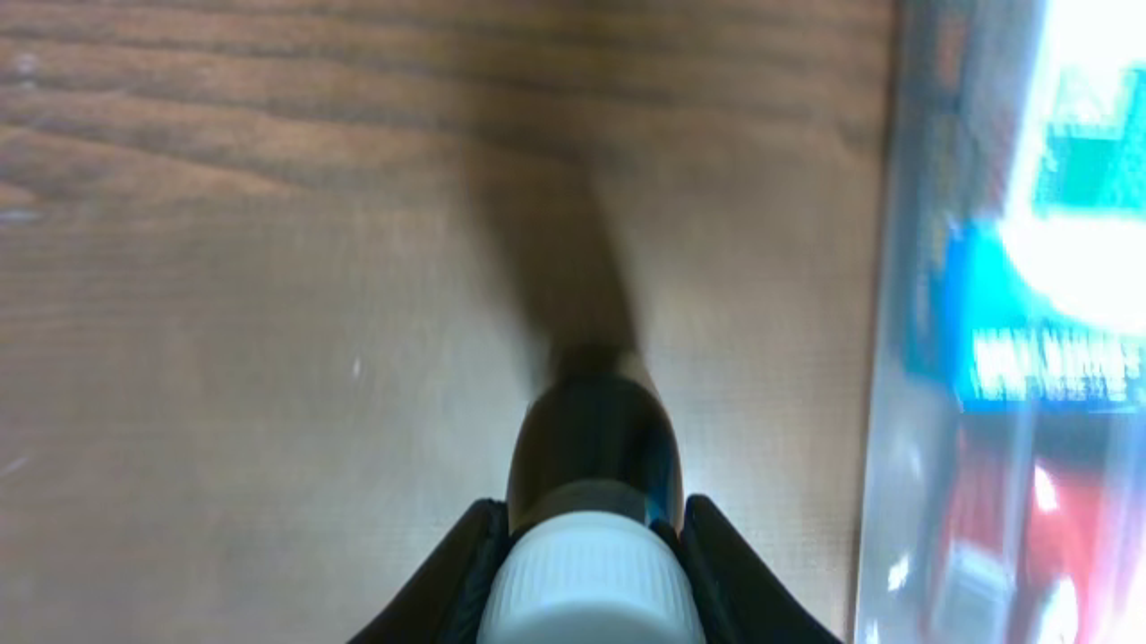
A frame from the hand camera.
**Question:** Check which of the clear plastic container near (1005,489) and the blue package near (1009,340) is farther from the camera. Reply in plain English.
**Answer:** It's the clear plastic container.

